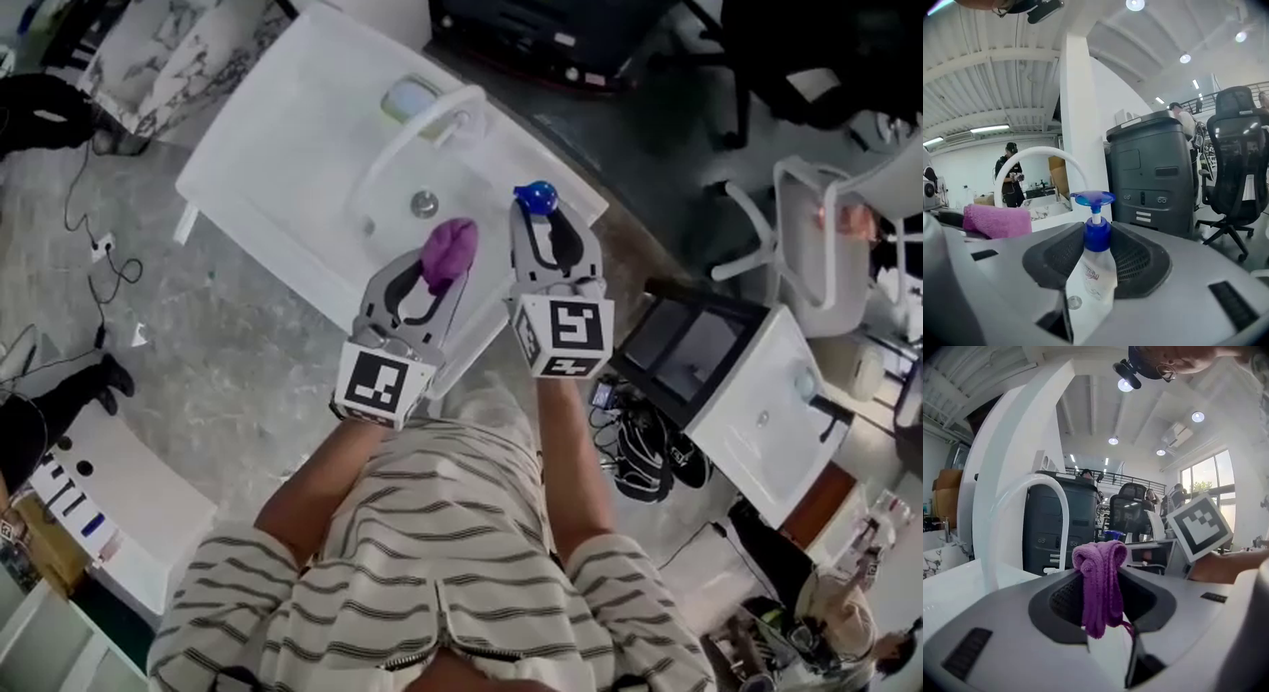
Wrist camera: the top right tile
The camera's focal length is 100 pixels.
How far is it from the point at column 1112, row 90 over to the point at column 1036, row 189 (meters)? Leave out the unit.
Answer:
2.515
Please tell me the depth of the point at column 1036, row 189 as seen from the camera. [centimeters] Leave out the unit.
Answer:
150.7
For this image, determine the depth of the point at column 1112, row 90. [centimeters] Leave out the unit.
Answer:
188.6
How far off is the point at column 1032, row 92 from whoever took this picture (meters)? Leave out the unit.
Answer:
1.673
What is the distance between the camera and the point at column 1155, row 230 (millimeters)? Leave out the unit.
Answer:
542
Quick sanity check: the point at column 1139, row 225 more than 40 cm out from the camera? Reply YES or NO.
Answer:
YES
